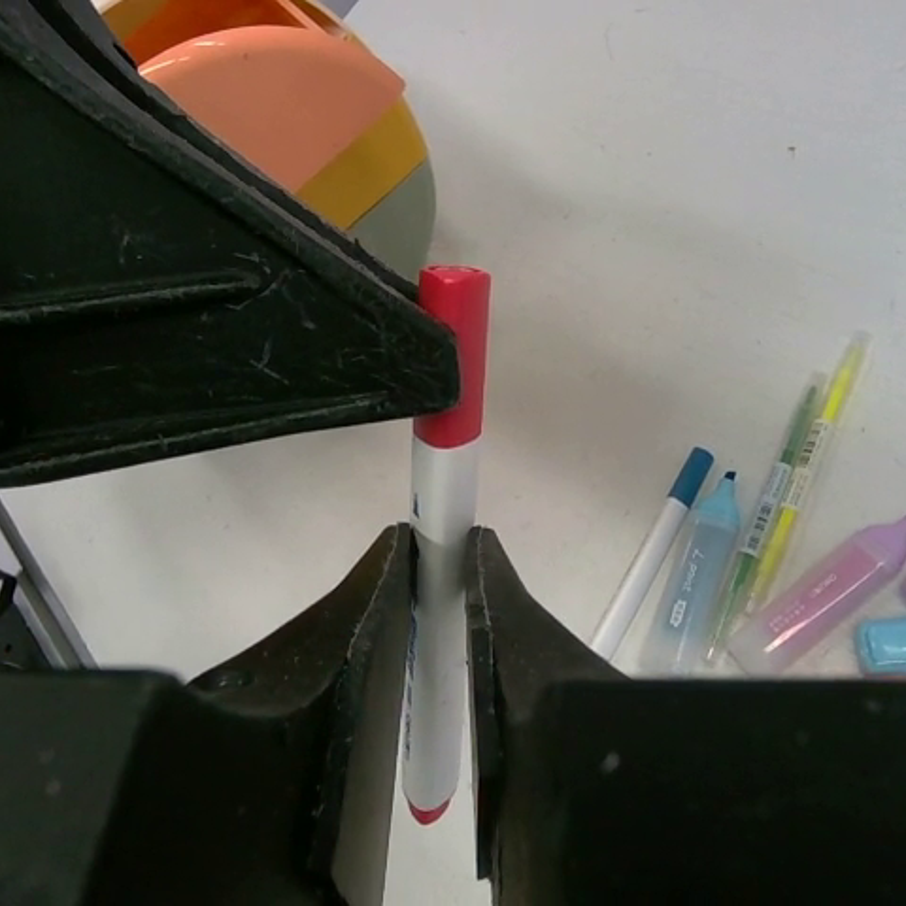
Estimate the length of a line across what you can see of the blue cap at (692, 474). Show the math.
Real span ≈ 2.9 cm
Opposite edges: (679, 501), (705, 450)
Span in pixels = √((705 − 679)² + (501 − 450)²) = 57 px
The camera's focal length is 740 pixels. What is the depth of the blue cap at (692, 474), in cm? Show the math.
Depth = focal length × real span ÷ span in pixels = 740 × 2.9 ÷ 57 = 37.6 cm
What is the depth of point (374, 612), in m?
0.099
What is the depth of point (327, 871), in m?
0.069
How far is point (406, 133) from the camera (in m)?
0.402
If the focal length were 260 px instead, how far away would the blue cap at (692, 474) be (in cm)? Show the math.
Depth = focal length × real span ÷ span in pixels = 260 × 2.9 ÷ 57 = 13.2 cm
